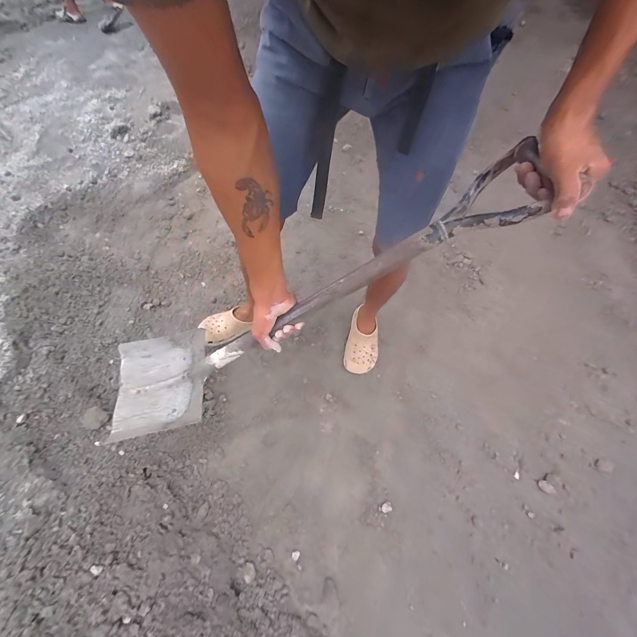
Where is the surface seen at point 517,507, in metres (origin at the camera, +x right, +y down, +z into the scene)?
(0.614, 0.583, 0.868)

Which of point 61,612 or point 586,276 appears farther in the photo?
point 586,276

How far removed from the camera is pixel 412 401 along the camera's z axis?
3.304ft

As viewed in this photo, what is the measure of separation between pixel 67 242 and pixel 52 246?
0.06 metres

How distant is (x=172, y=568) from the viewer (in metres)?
0.69

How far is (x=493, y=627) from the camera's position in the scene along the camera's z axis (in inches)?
29.98

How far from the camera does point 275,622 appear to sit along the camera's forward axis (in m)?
0.73

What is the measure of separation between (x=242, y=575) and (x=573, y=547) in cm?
95.1

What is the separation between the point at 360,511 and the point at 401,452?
8.54 inches

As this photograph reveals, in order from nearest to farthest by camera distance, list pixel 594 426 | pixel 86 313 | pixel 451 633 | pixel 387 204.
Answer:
pixel 387 204 → pixel 451 633 → pixel 594 426 → pixel 86 313

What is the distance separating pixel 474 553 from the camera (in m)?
0.83

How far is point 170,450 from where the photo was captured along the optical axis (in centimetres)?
88.0

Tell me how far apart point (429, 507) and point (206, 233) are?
142.3cm

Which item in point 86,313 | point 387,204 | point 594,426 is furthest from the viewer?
point 86,313

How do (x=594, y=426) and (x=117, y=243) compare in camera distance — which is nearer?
(x=594, y=426)

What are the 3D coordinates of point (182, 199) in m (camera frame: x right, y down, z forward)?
(-0.708, -0.619, 1.457)

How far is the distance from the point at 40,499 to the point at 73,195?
58.91 inches

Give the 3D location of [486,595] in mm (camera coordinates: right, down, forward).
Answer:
(471, 776, 786)

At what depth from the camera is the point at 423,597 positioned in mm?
776

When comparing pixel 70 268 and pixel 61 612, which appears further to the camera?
pixel 70 268

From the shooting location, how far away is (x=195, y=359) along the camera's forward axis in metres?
0.67

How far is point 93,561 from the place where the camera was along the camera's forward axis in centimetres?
63.6

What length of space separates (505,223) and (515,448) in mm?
905
